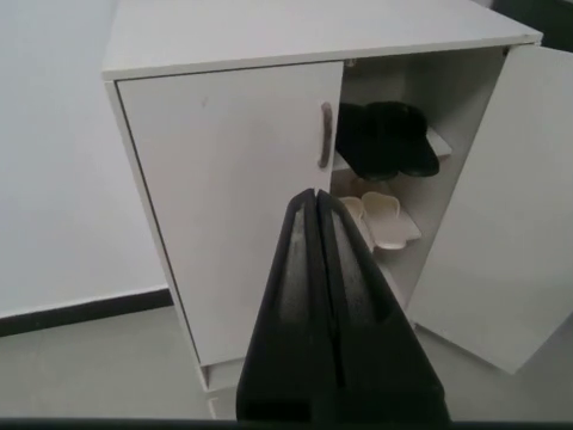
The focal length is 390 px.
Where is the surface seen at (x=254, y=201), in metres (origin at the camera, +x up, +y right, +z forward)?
(0.018, -0.042, 0.512)

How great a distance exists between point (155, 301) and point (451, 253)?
28.23 inches

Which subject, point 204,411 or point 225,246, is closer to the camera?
point 225,246

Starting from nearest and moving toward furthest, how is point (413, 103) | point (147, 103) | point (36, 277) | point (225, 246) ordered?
point (147, 103)
point (225, 246)
point (413, 103)
point (36, 277)

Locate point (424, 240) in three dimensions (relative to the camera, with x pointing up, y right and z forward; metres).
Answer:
(-0.049, 0.263, 0.754)

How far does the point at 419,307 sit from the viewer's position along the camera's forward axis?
810mm

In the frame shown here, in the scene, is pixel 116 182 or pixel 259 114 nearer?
pixel 259 114

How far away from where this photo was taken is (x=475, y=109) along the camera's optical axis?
558 mm

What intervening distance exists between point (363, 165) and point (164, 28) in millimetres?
317

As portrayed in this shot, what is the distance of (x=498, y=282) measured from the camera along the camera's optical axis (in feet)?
2.198

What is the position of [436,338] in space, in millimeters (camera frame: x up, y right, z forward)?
(-314, 380, 997)

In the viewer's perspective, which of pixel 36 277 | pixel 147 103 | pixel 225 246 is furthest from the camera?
pixel 36 277

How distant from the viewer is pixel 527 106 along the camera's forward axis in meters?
0.496

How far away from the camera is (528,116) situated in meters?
0.502

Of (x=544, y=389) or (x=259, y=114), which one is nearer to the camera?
(x=259, y=114)

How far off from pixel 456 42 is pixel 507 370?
2.133 feet

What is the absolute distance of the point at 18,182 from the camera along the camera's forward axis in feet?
2.313

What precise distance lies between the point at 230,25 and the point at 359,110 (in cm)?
31.2

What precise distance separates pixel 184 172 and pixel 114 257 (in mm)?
527

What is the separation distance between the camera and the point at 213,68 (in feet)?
1.247

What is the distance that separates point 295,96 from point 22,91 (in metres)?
0.463

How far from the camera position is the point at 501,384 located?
0.930 meters

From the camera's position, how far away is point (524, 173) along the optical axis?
544mm
